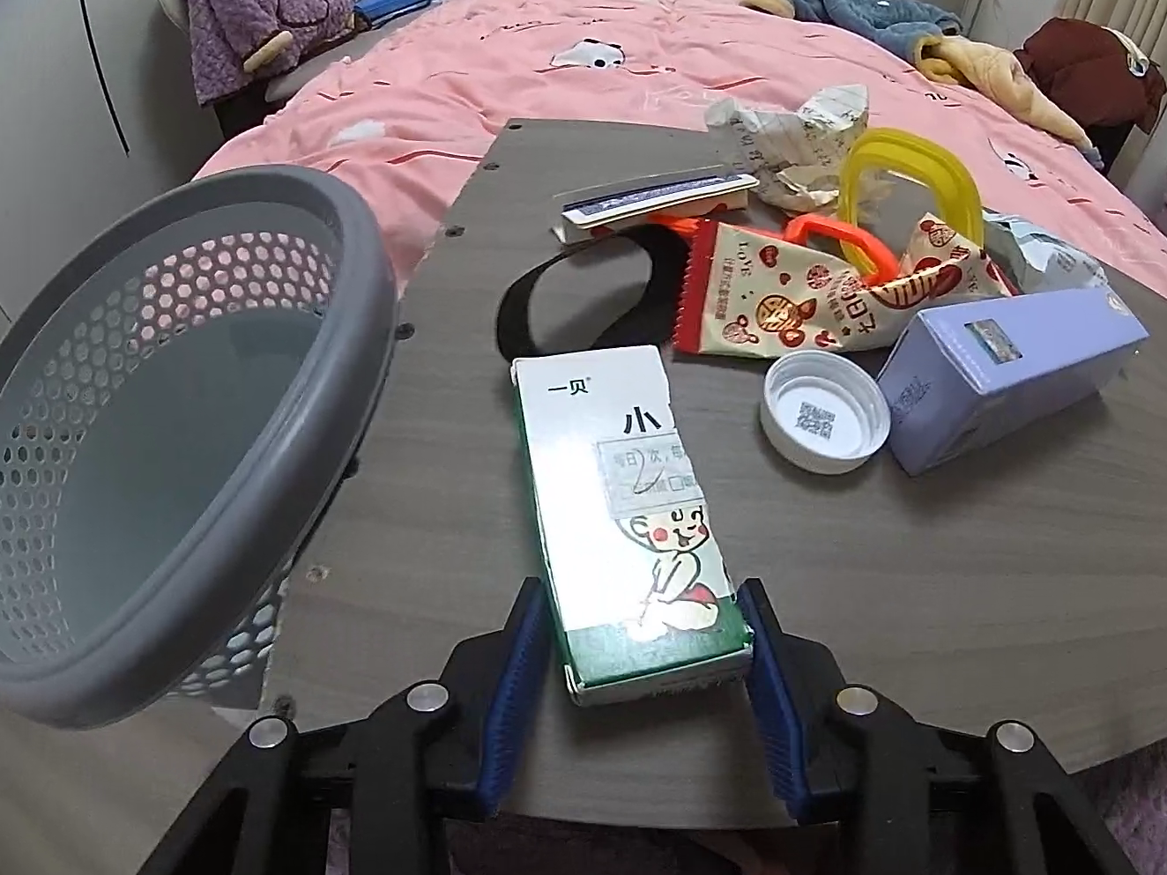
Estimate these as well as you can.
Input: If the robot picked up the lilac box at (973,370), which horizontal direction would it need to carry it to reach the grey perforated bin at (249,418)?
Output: left
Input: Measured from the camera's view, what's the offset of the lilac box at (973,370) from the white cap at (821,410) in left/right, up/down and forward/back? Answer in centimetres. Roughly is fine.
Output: right 3 cm, up 1 cm, back 4 cm
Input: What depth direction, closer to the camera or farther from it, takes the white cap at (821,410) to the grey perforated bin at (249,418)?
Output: farther
